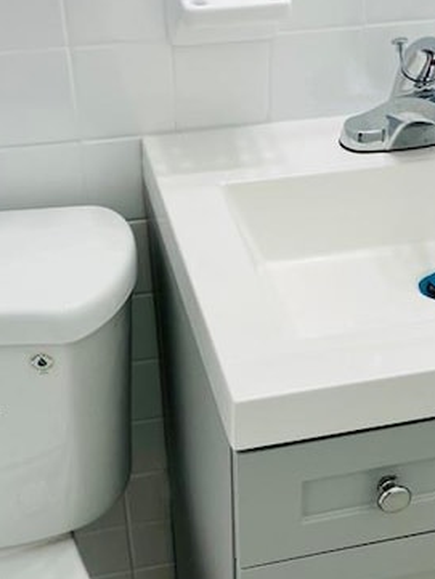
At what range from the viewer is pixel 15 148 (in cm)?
123

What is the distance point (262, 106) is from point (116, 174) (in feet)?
0.62

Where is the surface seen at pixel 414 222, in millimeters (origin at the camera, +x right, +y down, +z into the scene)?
(232, -79, 1246)

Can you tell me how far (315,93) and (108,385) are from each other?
42 cm

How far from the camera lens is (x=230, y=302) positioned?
100 cm

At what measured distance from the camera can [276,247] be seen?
1218mm

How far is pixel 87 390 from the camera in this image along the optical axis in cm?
117

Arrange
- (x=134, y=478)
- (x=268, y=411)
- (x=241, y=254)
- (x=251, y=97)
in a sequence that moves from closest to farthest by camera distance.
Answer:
(x=268, y=411) < (x=241, y=254) < (x=251, y=97) < (x=134, y=478)

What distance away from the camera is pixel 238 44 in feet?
4.00

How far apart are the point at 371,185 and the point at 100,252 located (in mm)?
313

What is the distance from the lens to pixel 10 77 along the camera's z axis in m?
1.19

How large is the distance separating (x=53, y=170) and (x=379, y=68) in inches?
15.6

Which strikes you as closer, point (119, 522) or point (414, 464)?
point (414, 464)

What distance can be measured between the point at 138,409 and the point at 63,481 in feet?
0.84

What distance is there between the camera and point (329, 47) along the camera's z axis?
4.07 feet

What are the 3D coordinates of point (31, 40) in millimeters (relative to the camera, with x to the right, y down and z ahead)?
(-193, -258, 1170)

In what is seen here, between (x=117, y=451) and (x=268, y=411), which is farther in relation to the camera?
(x=117, y=451)

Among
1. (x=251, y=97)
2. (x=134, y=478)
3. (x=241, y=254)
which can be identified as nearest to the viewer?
(x=241, y=254)

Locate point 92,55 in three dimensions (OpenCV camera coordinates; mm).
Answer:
(-132, -249, 1191)

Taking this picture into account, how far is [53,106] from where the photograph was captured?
3.99 feet

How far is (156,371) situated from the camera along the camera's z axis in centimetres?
144

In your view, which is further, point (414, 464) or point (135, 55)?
point (135, 55)

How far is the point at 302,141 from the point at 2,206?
0.35 metres
